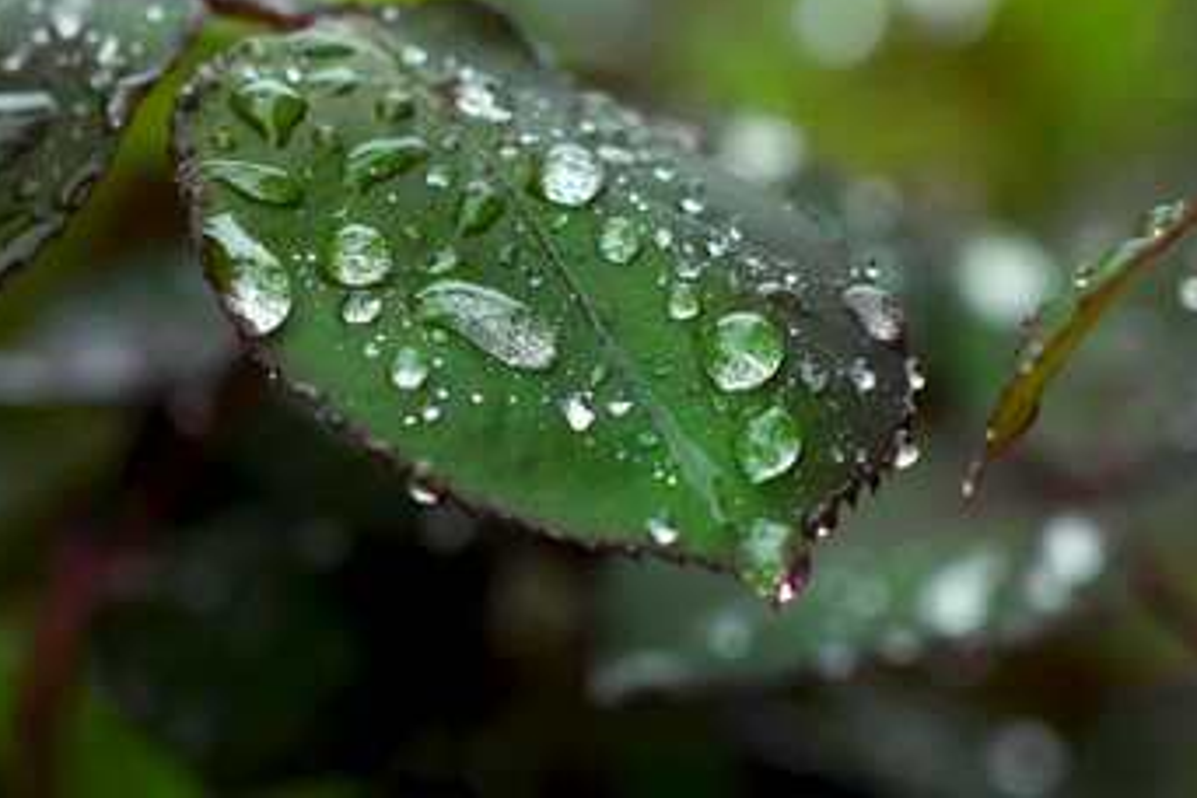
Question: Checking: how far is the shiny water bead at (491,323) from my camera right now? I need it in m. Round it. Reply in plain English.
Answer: The shiny water bead at (491,323) is at a depth of 0.19 m.

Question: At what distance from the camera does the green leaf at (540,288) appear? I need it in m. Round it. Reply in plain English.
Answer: The green leaf at (540,288) is at a depth of 0.19 m.

